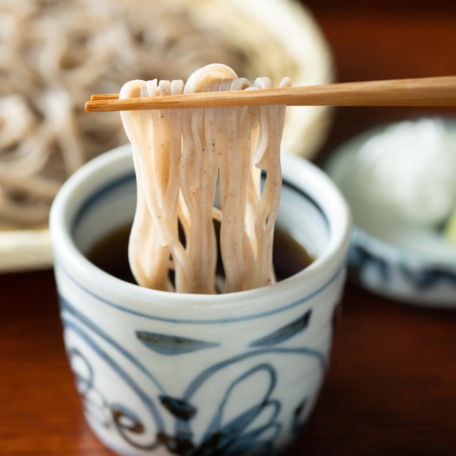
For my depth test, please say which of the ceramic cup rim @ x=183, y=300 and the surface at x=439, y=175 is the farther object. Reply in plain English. Of the ceramic cup rim @ x=183, y=300 and the surface at x=439, y=175, the camera is farther from the surface at x=439, y=175.
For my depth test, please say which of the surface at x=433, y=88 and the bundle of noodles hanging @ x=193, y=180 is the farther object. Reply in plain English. Of the surface at x=433, y=88 and the bundle of noodles hanging @ x=193, y=180, the camera is farther from the bundle of noodles hanging @ x=193, y=180.
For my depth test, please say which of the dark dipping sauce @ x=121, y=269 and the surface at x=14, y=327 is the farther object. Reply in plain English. Of the dark dipping sauce @ x=121, y=269 and the surface at x=14, y=327, the camera is farther from the surface at x=14, y=327.
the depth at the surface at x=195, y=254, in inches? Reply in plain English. Relative to the camera, the surface at x=195, y=254 sits at a depth of 10.8 inches.
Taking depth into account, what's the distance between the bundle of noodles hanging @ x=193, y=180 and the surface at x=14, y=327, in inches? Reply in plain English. In the real scene, the bundle of noodles hanging @ x=193, y=180 and the surface at x=14, y=327 are separated by 5.0 inches, point to point.
